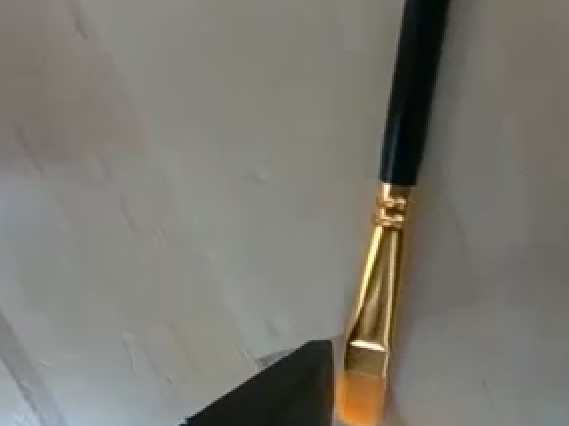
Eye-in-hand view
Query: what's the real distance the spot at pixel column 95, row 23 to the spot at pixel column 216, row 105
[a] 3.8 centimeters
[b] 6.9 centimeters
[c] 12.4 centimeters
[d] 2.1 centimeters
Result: d
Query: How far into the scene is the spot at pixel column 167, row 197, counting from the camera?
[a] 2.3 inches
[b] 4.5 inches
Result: b
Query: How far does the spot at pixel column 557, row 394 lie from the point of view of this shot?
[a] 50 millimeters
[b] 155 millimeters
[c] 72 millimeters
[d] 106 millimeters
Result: d
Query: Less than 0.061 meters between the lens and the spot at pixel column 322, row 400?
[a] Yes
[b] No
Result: b
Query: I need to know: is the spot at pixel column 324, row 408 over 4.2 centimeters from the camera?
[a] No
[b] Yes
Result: b
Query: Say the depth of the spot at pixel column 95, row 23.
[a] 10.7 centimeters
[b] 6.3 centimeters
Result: a
